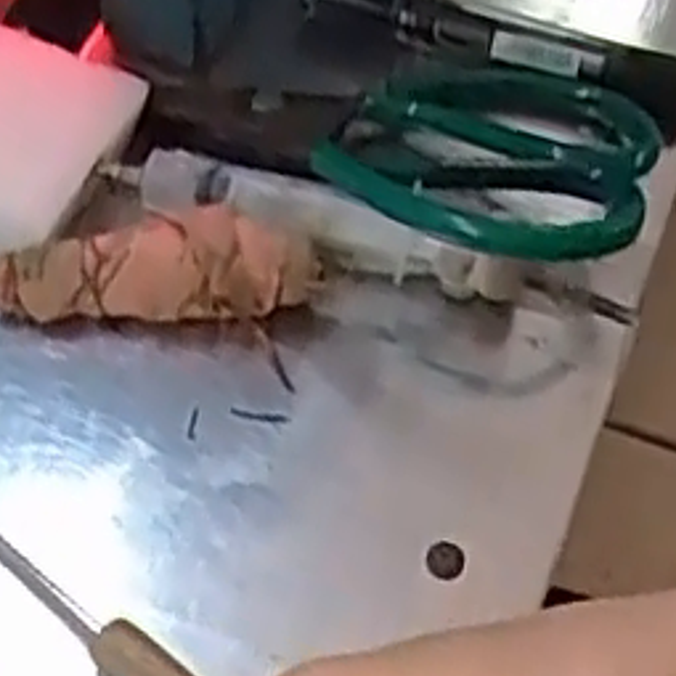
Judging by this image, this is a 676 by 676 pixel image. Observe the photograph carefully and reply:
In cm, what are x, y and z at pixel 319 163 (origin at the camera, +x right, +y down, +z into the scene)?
(-0.5, -5.2, 45.1)

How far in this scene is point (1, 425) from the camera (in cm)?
41.8

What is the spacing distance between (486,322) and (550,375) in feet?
0.083

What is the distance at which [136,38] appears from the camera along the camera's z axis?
0.506m

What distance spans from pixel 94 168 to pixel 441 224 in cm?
10.8

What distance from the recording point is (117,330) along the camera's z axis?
0.443 metres

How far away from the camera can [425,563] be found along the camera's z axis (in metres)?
0.406

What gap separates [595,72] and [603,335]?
0.095m

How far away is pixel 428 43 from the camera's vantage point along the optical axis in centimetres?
50.7

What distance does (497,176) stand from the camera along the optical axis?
17.89 inches

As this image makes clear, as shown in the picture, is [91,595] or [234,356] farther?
[234,356]

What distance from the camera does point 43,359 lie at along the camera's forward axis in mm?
434

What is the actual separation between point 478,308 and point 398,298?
0.024 metres

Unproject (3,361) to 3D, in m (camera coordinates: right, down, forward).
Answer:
(-0.095, 0.007, 0.431)

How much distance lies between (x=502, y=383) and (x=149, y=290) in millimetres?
109

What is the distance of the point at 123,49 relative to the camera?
0.517 metres

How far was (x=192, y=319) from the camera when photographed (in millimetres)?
438

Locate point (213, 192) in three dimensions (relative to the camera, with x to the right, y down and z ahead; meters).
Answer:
(-0.037, -0.043, 0.447)

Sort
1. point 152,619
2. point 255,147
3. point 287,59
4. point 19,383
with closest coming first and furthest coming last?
1. point 152,619
2. point 19,383
3. point 255,147
4. point 287,59

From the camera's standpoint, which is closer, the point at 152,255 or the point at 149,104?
the point at 152,255

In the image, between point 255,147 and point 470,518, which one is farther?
point 255,147

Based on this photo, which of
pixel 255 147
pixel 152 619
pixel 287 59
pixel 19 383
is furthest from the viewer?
pixel 287 59

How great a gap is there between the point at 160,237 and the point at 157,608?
0.107 metres
